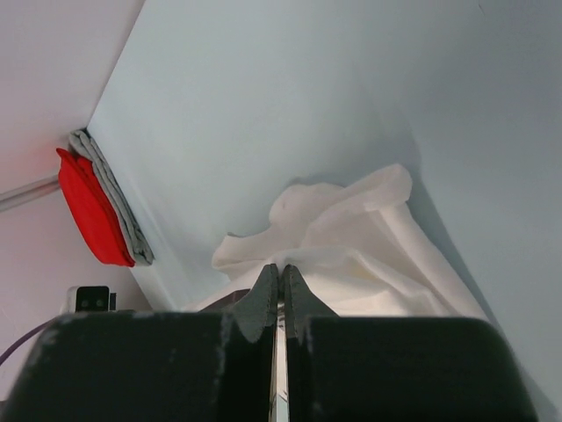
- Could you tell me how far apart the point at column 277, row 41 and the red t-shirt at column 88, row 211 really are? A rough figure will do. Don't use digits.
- fifty centimetres
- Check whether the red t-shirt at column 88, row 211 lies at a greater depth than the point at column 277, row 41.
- yep
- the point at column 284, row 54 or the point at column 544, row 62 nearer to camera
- the point at column 544, row 62
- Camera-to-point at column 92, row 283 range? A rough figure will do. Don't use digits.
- seventy-nine centimetres
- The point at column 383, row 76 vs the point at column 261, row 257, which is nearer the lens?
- the point at column 383, row 76
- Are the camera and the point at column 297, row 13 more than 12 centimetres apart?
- yep
